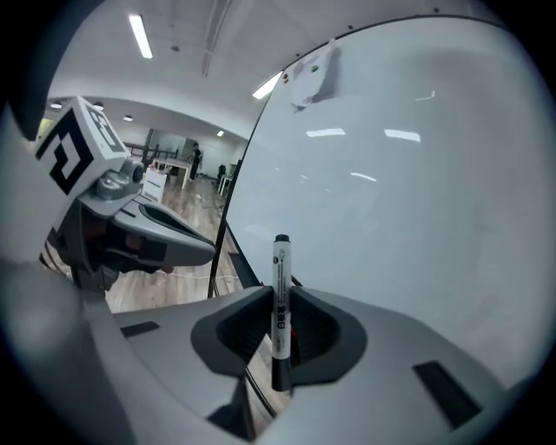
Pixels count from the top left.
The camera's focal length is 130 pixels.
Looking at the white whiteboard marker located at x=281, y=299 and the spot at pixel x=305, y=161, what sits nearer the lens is the white whiteboard marker located at x=281, y=299.
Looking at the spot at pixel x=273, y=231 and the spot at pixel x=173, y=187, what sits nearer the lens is the spot at pixel x=273, y=231.
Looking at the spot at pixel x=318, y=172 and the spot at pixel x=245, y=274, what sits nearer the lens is the spot at pixel x=318, y=172.
